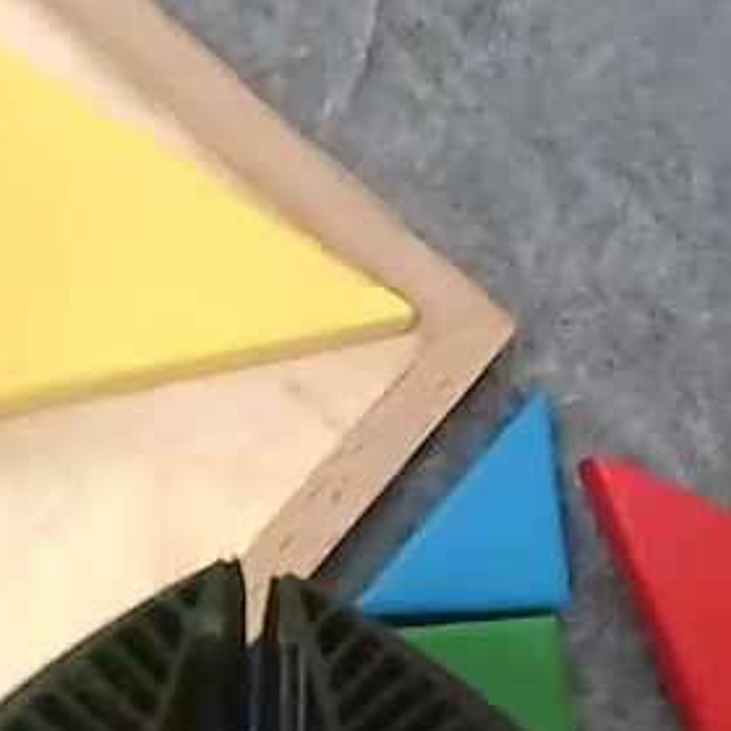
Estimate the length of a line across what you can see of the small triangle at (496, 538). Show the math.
Real span: about 2.4 cm
Opposite edges: (447, 496), (568, 600)
Span in the image = sqrt((568 - 447)^2 + (600 - 496)^2) = 160 px
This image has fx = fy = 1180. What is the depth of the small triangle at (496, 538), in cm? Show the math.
Distance = focal length * real span / span in the image = 1180 * 2.4 / 160 = 17.7 cm
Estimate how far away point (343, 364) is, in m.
0.192
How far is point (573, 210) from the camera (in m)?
0.209
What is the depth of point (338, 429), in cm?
18.9
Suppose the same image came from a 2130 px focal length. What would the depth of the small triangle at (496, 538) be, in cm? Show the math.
Distance = focal length * real span / span in the image = 2130 * 2.4 / 160 = 31.9 cm
